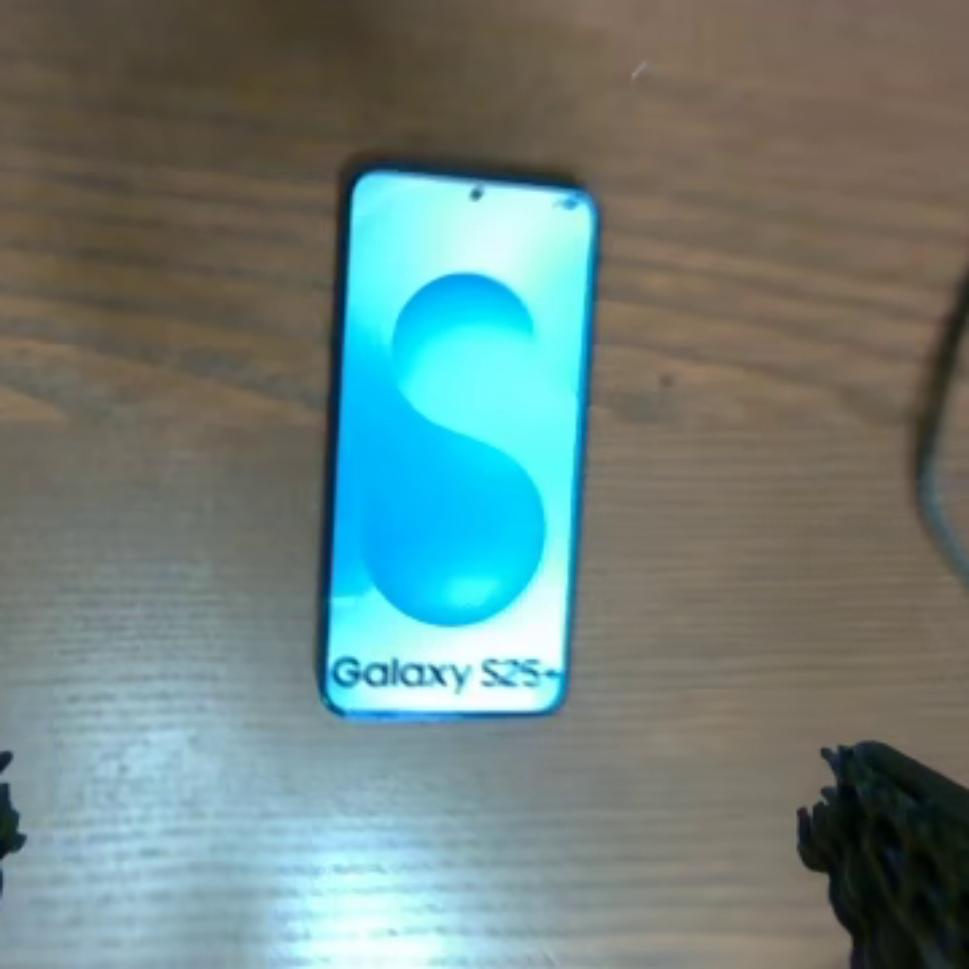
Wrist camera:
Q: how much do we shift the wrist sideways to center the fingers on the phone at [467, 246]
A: 0.02m to the right or so.
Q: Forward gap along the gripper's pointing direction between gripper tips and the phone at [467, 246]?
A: Looks like 0.18m.
